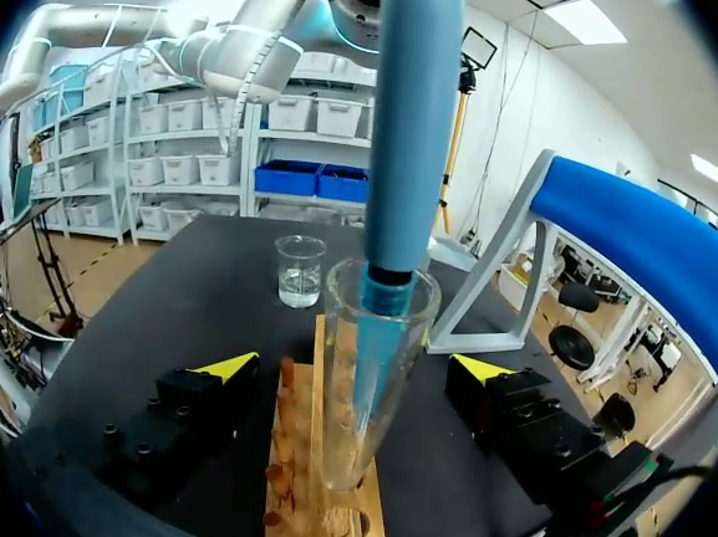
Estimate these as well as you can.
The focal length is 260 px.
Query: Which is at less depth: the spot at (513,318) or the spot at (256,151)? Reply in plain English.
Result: Should be the spot at (513,318).
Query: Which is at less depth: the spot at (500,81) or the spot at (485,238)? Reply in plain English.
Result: Should be the spot at (500,81).
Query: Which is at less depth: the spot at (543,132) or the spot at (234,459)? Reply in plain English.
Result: Should be the spot at (234,459).
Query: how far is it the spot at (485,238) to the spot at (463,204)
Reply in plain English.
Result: Close to 0.51 m.
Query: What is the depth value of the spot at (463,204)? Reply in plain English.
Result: Estimated at 2.36 m.
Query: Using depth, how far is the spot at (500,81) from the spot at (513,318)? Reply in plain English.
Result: About 2.54 m, straight-line.
